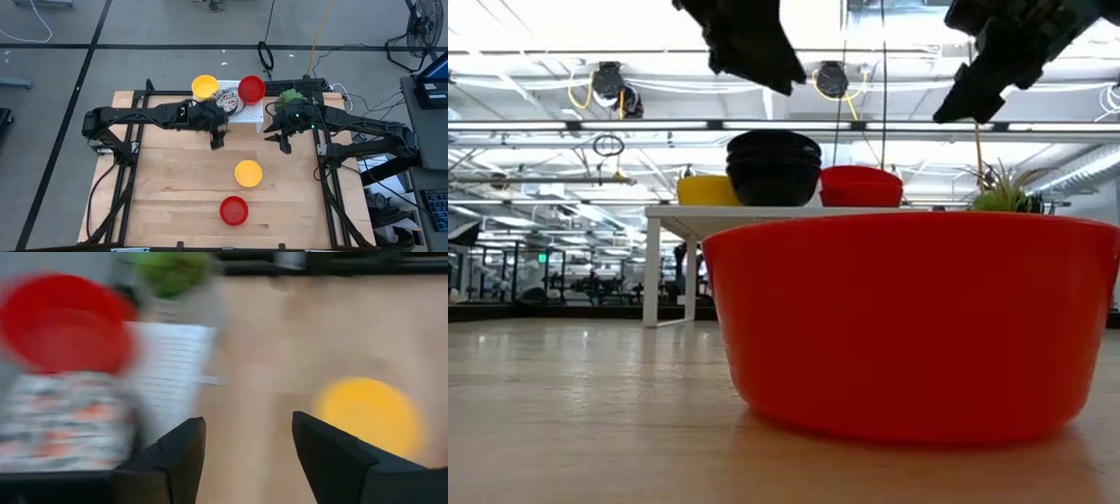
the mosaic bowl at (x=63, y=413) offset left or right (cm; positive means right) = -15.2
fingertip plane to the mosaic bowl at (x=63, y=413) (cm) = 7.8
